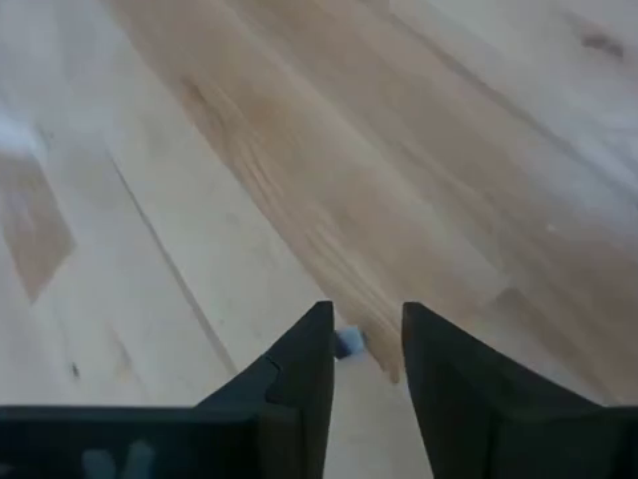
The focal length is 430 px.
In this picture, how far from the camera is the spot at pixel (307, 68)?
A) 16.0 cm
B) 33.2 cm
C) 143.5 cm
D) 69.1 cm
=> A)
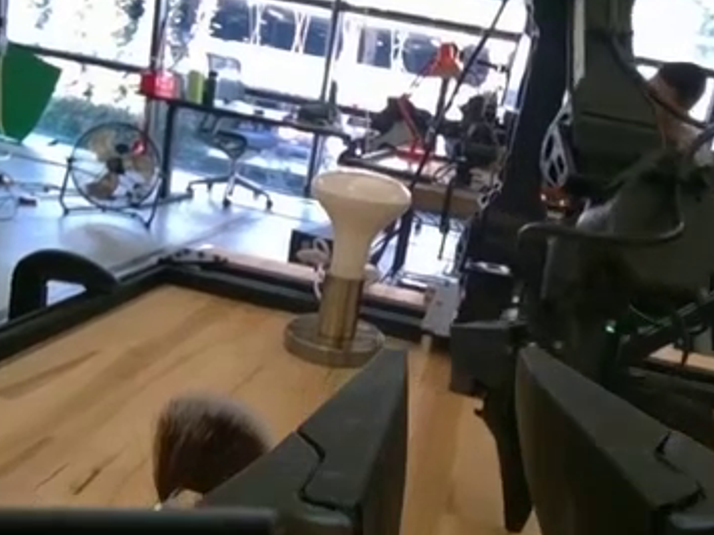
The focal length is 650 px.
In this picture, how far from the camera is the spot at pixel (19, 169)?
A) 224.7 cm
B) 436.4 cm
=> B)
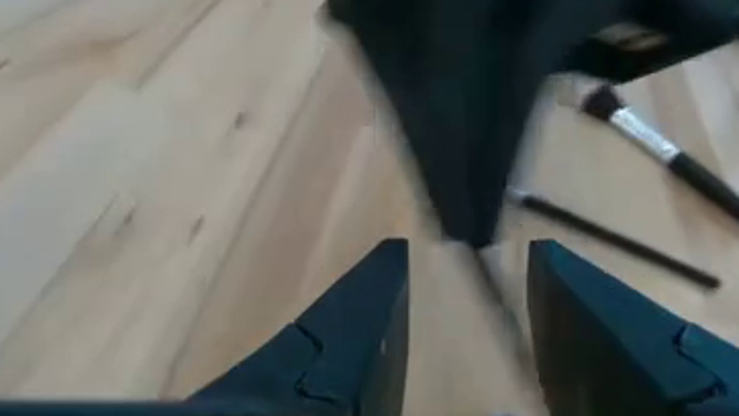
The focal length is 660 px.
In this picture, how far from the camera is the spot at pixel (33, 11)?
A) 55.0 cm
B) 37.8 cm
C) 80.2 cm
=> B)
